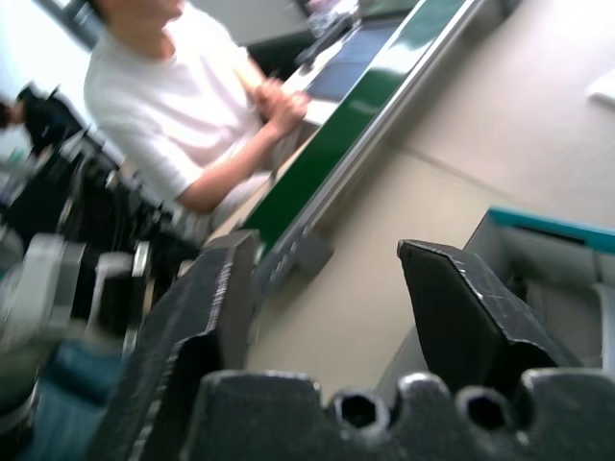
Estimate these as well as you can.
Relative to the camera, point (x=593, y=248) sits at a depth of 0.239 m.
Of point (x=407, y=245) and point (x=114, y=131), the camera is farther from point (x=114, y=131).
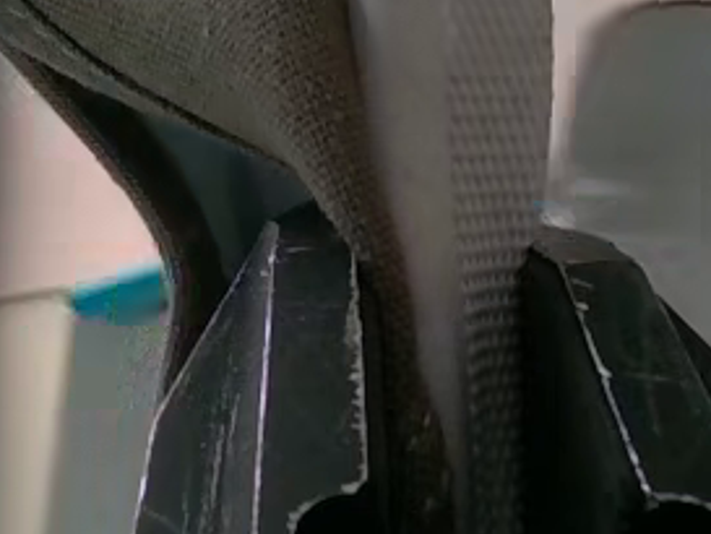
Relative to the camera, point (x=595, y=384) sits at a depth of 0.066 m.
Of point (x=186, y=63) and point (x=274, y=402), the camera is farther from point (x=186, y=63).
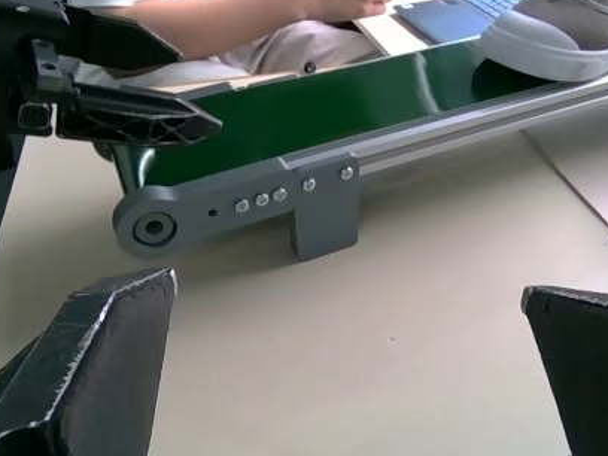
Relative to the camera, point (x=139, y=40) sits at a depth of 0.353 m.
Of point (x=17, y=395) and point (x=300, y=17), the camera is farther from point (x=300, y=17).
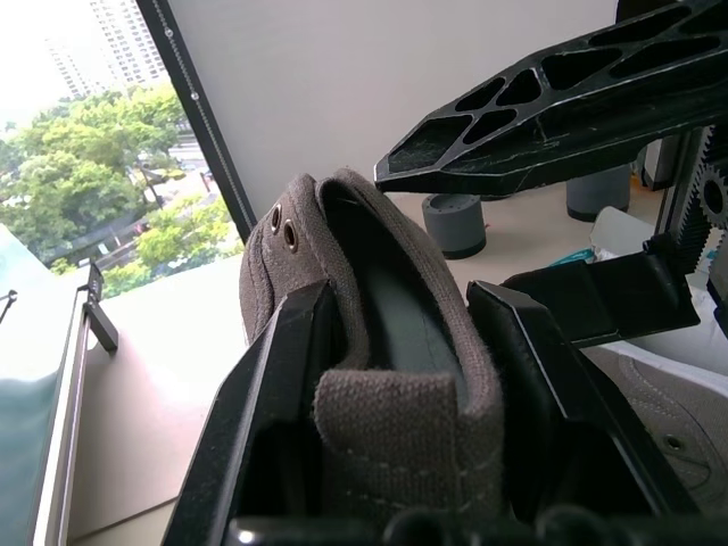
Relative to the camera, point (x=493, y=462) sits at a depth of 0.063 m.
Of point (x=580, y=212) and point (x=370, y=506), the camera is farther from point (x=580, y=212).
